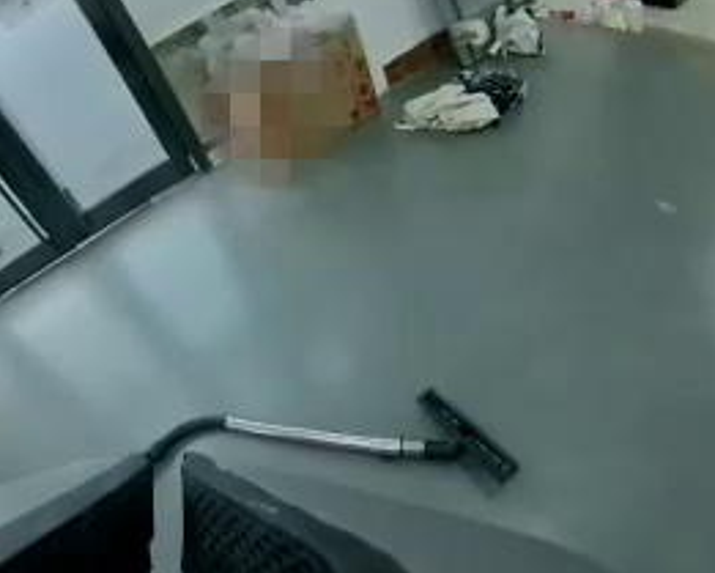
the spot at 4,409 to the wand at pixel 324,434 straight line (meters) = 1.2
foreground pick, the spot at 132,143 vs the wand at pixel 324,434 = wand at pixel 324,434
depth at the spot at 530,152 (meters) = 1.5
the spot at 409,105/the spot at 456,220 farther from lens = spot at 409,105
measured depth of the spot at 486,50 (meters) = 1.9
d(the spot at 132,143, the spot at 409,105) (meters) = 1.3
